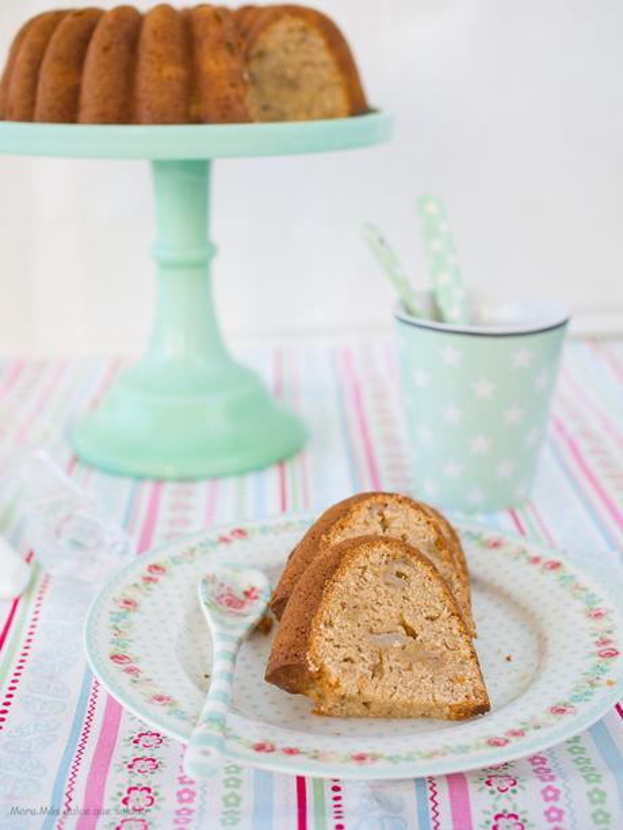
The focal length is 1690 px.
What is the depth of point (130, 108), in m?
0.794
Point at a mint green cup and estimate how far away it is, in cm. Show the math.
Position in the image: (478, 398)
Endpoints: (459, 509), (495, 301)
Size in pixels = √((495 - 459)² + (509 - 301)²) = 211 px
True size ≈ 9.9 cm
Distance from the camera = focal length · true size / size in pixels = 1690 · 9.9 / 211 = 79.3 cm
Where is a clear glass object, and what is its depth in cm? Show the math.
Position in the image: (67, 523)
Endpoints: (20, 461), (107, 576)
Size in pixels = √((107 - 20)² + (576 - 461)²) = 144 px
True size ≈ 6.6 cm
Distance from the camera = focal length · true size / size in pixels = 1690 · 6.6 / 144 = 77.5 cm
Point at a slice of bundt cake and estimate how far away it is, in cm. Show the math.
Position in the image: (377, 637)
Endpoints: (290, 599), (485, 688)
Size in pixels = √((485 - 290)² + (688 - 599)²) = 214 px
True size ≈ 7.6 cm
Distance from the camera = focal length · true size / size in pixels = 1690 · 7.6 / 214 = 60.0 cm
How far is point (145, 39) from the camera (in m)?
0.792
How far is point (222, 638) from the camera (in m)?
0.617
